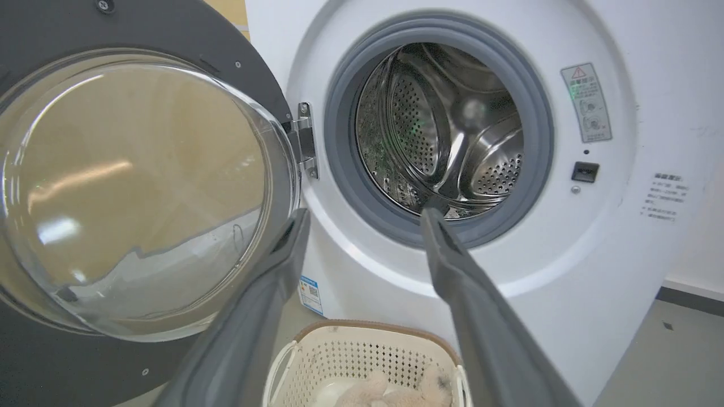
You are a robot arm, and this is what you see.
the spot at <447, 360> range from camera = 483 millimeters
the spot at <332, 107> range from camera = 461 millimeters
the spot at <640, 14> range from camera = 220 millimeters
